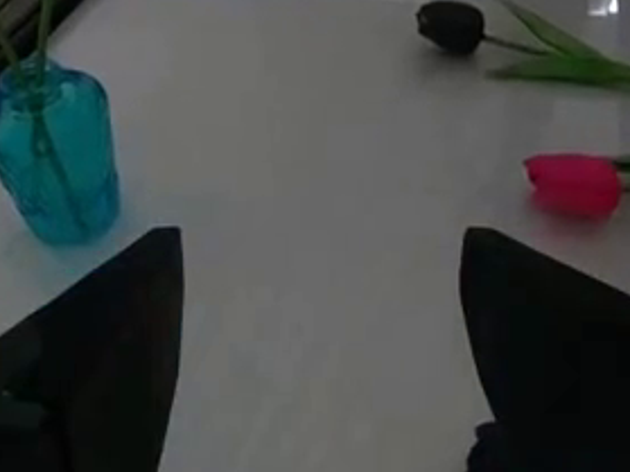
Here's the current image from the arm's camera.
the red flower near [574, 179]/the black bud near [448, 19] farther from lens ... The black bud.
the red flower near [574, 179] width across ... 0.04 meters.
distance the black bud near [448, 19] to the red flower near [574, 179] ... 0.16 meters.
